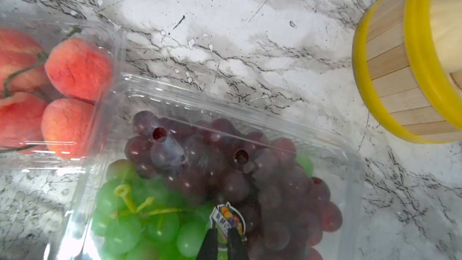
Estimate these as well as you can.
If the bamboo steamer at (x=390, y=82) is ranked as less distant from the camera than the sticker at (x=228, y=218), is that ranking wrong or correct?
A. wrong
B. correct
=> A.
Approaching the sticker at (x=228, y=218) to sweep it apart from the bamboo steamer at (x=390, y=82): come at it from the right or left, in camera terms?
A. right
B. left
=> A.
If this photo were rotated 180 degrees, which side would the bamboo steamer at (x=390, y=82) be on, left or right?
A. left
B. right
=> A.
